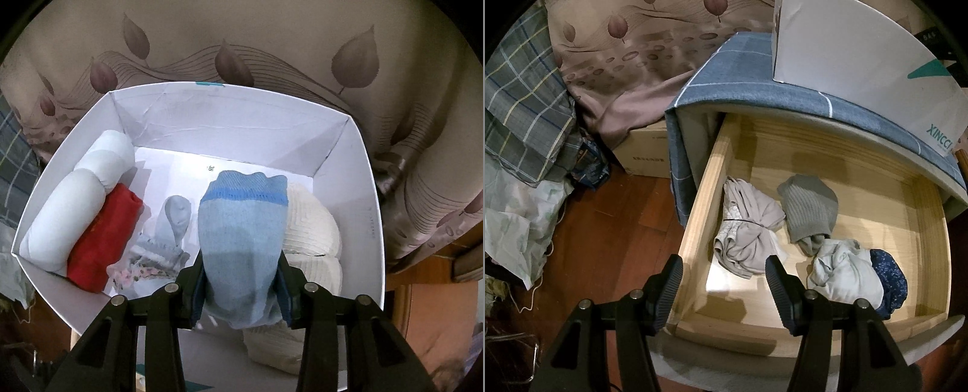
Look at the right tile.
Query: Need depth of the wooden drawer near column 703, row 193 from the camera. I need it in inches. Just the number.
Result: 6.6
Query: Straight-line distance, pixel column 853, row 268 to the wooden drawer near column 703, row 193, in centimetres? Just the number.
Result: 17.6
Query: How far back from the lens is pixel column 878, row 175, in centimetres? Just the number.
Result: 25.5
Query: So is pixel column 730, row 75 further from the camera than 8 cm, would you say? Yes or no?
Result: Yes
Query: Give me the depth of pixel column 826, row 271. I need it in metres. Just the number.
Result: 0.168
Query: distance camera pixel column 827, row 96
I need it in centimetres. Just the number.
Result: 12.7
